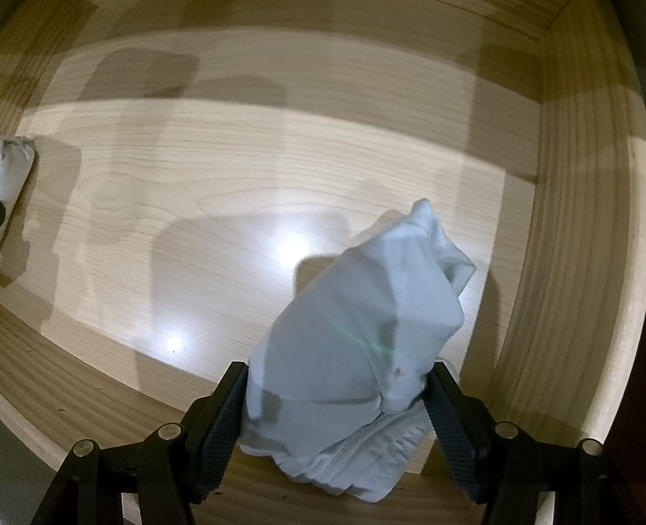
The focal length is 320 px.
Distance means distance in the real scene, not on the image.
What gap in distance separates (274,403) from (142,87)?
7.49 inches

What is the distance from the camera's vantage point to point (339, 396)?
3.37 inches

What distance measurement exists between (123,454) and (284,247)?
0.106 metres

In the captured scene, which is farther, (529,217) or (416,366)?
(529,217)

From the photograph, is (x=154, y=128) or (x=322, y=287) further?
(x=154, y=128)

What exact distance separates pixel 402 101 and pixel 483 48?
74 mm

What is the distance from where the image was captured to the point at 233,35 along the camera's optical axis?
15.0 cm

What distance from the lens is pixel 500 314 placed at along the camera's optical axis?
13.7 cm

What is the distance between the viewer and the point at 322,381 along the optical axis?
8.5cm

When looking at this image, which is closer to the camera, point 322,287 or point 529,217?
point 322,287

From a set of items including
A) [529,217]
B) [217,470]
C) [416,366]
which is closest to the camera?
[217,470]

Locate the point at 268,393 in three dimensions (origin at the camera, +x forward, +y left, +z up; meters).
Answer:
(0.086, 0.016, -0.037)

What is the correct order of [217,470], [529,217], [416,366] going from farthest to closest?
1. [529,217]
2. [416,366]
3. [217,470]

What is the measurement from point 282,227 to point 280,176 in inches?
0.96

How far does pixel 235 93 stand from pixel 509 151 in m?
0.146

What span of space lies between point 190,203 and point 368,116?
0.096m

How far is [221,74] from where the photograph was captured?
149mm

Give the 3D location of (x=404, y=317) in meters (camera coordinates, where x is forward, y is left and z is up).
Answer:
(0.084, -0.022, -0.015)

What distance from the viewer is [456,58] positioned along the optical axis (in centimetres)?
14.3

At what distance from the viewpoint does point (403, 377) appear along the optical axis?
0.277 ft

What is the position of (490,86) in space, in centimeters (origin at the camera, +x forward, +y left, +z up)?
(14.1, -9.2, 10.0)

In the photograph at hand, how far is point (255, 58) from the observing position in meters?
0.148

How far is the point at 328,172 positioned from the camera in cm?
14.3
